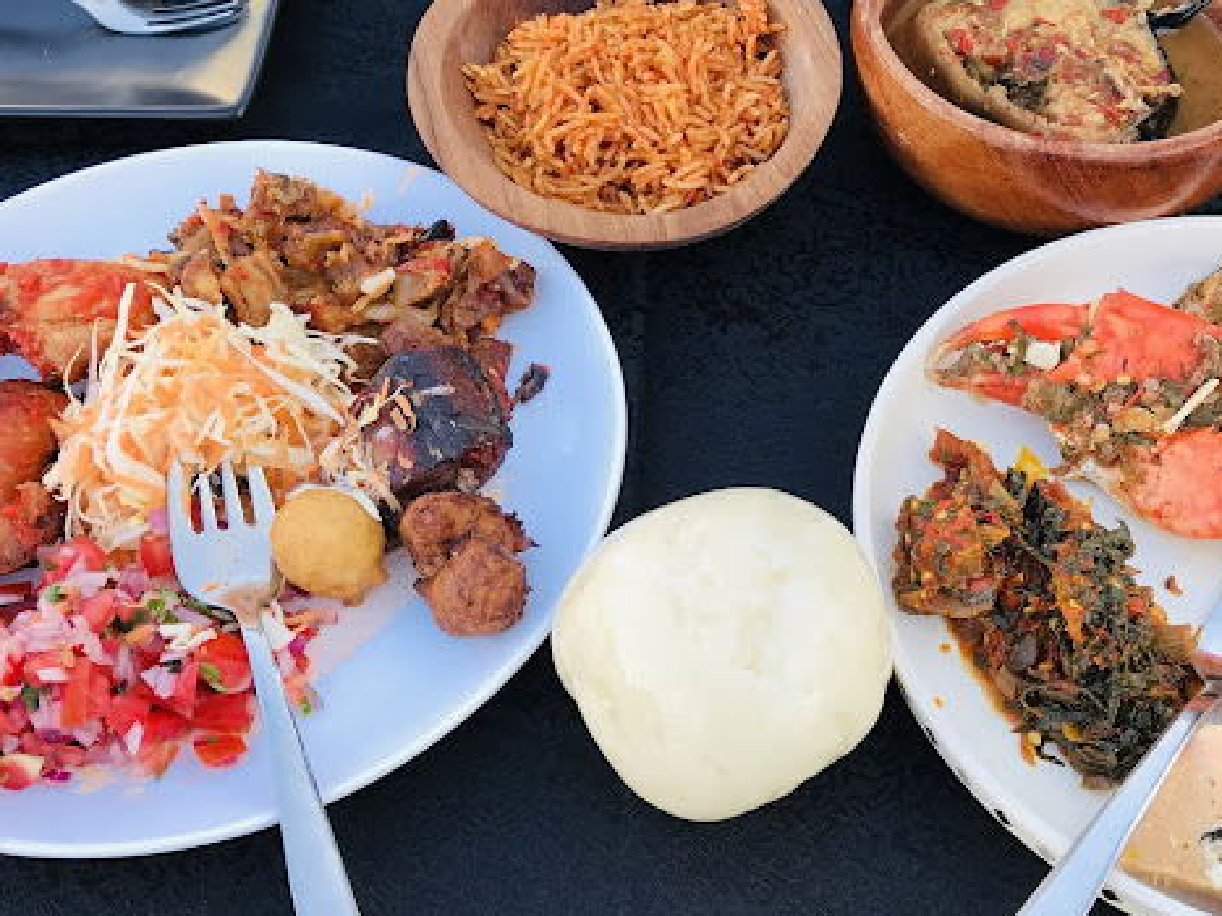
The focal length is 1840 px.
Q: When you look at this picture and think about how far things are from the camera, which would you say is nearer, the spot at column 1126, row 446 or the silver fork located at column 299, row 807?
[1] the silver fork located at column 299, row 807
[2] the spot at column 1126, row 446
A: [1] the silver fork located at column 299, row 807
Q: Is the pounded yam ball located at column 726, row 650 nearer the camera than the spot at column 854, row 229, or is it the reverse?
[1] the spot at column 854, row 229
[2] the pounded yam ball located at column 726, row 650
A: [2] the pounded yam ball located at column 726, row 650
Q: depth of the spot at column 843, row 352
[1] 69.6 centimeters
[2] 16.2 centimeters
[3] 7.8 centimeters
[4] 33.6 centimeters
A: [1] 69.6 centimeters
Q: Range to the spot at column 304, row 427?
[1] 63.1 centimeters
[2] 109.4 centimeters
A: [1] 63.1 centimeters
